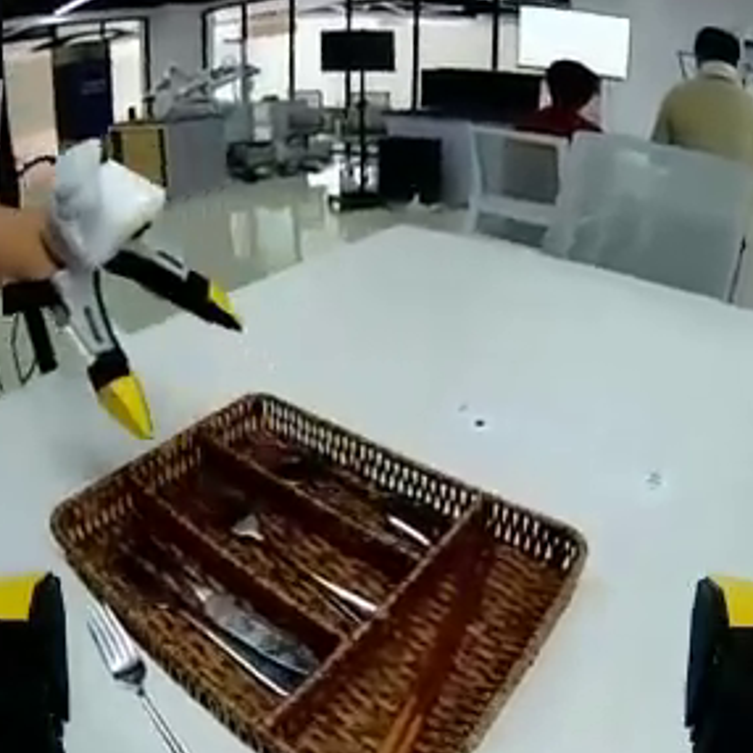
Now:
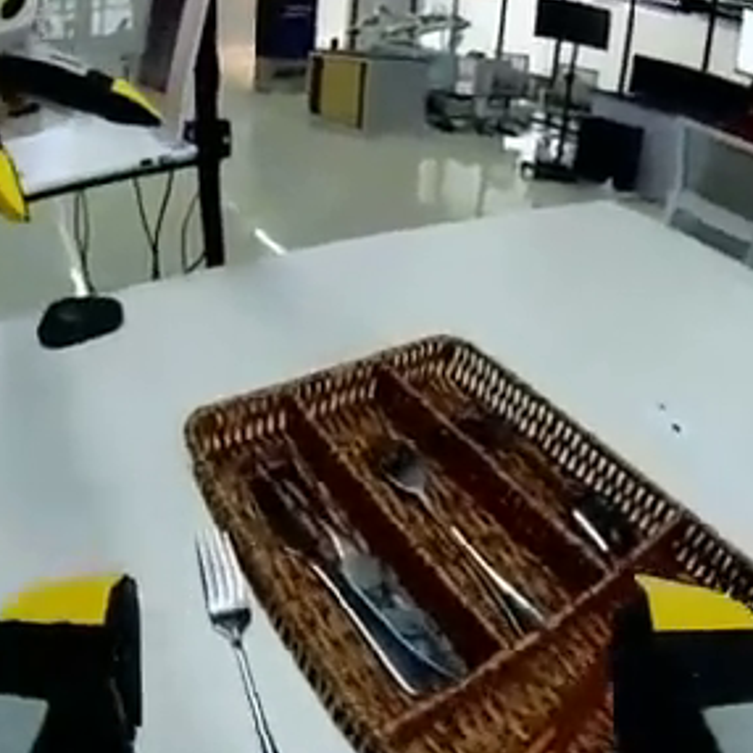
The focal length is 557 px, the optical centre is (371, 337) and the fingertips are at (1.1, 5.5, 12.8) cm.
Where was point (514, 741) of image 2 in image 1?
[385, 714]
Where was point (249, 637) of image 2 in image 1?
[147, 685]
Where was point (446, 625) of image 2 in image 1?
[300, 635]
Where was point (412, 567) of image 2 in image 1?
[257, 594]
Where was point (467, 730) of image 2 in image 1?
[343, 716]
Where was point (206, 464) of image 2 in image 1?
[76, 551]
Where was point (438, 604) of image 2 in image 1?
[287, 619]
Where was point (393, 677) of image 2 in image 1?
[269, 686]
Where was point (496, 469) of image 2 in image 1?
[312, 500]
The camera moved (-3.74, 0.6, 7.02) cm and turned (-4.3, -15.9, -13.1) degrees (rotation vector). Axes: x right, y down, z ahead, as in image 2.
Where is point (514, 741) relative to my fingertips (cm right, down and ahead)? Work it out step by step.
In image 1: (385, 714)
Lens distortion: too large to triangulate
Depth by eye ≈ 23.3 cm
Right of the camera ≈ 7.6 cm
Down from the camera ≈ 21.7 cm
Offset = (right, down, depth) - fingertips = (7.6, 21.7, 23.3) - (1.1, 5.5, 12.8) = (6.5, 16.2, 10.5) cm
Between the fingers? no
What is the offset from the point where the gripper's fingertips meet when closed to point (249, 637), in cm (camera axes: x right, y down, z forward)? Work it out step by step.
In image 1: (147, 685)
Lens distortion: too large to triangulate
Depth by eye ≈ 28.8 cm
Right of the camera ≈ -7.2 cm
Down from the camera ≈ 17.7 cm
Offset = (right, down, depth) - fingertips = (-7.2, 17.7, 28.8) - (1.1, 5.5, 12.8) = (-8.3, 12.2, 16.0) cm
Between the fingers? no
